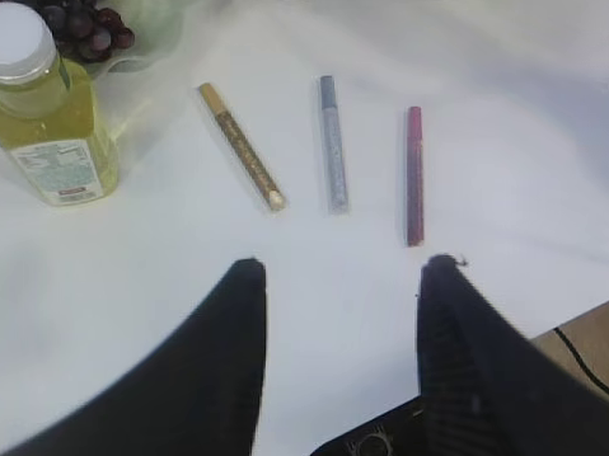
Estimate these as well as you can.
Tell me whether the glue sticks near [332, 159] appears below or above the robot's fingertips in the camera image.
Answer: above
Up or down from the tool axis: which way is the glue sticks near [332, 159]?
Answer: down
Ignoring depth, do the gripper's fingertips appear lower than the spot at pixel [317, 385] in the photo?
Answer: no
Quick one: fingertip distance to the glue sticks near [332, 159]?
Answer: 16.6in
